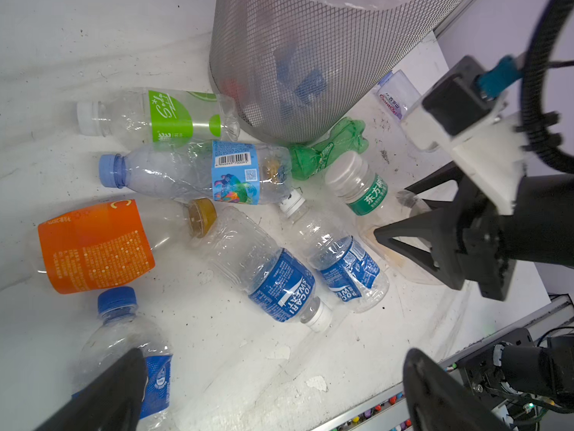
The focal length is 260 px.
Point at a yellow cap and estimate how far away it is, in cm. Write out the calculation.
Pixel: (201, 208)
Opposite edges: (189, 219), (216, 216)
Size in the image = sqrt((216 - 189)^2 + (219 - 216)^2) = 27 px
Physical size ≈ 3.0 cm
Distance = focal length * physical size / size in the image = 260 * 3.0 / 27 = 28.9 cm
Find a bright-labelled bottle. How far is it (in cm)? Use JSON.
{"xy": [127, 331], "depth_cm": 23.3}
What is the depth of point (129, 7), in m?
0.36
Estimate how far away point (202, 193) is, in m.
0.27
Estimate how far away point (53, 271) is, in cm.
20.4
